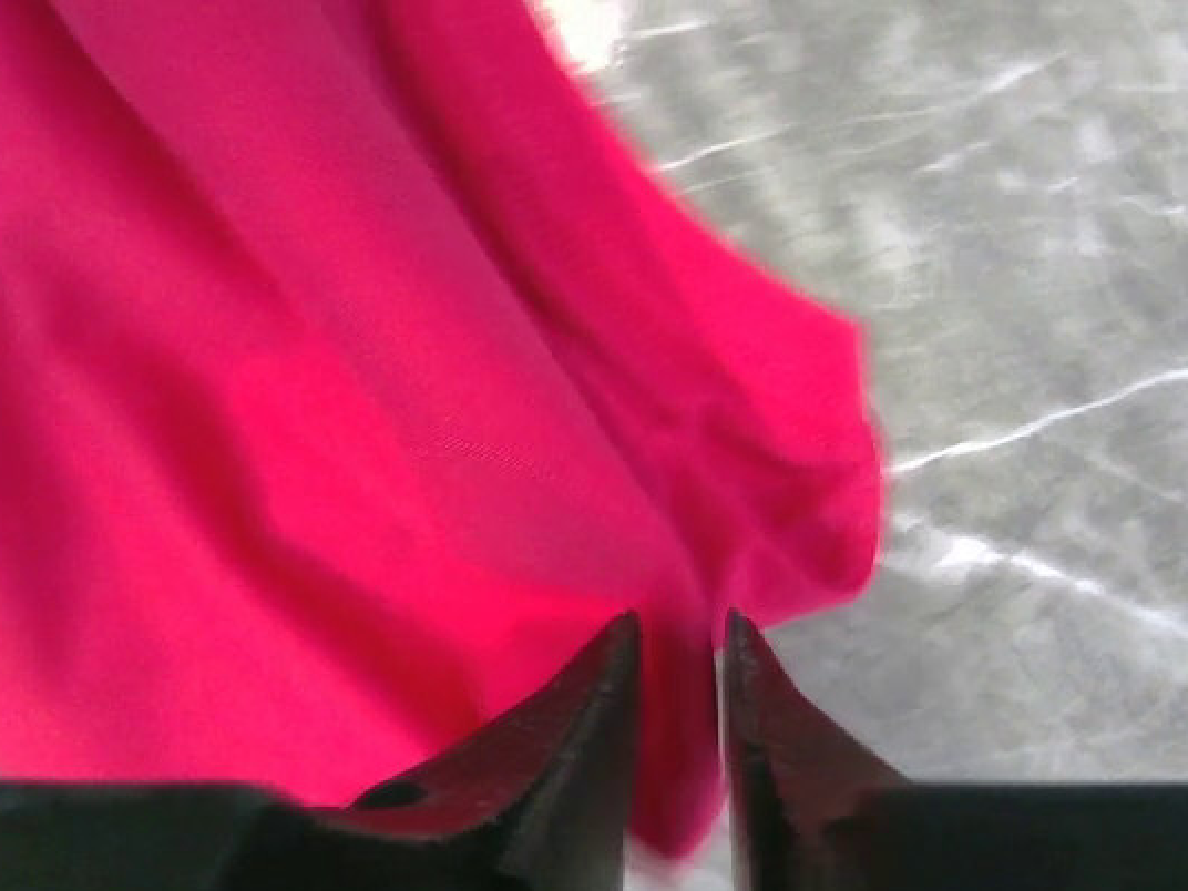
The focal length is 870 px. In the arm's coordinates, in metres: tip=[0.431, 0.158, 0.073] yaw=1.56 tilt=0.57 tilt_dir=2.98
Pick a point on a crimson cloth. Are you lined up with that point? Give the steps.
Crimson cloth: at (380, 388)
Spot straight below the gripper: (672, 575)
Gap right in the image ≈ -0.054 m
Gap up in the image ≈ 0.037 m
Image right, in the arm's axes = (cos(yaw), sin(yaw)) = (cos(1.56), sin(1.56)) = (0.011, 1.000)
Image up, in the arm's axes = (-sin(yaw), cos(yaw)) = (-1.000, 0.011)
Move = gap right × image right + gap up × image up = -0.054 × (0.011, 1.000) + 0.037 × (-1.000, 0.011) = (-0.038, -0.054) m
Target = tip + move = (0.431, 0.158) + (-0.038, -0.054) = (0.393, 0.104) m
Length of the move = √((-0.038)² + (-0.054)²) = 0.066 m
Lined up (within 0.02 m)? 0.066 ≥ 0.02, so no
